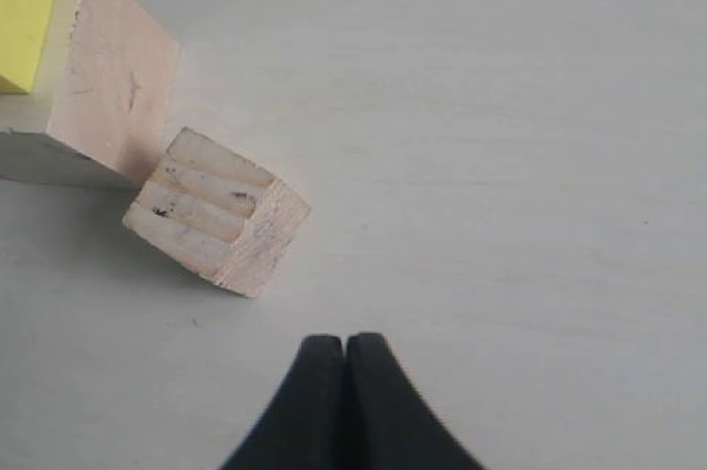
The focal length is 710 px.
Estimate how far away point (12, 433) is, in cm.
33.9
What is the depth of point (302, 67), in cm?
35.1
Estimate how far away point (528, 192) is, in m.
0.303
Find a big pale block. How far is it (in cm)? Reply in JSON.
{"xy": [85, 130], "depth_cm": 30.2}
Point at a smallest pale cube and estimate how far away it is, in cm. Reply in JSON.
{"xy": [224, 216], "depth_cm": 28.3}
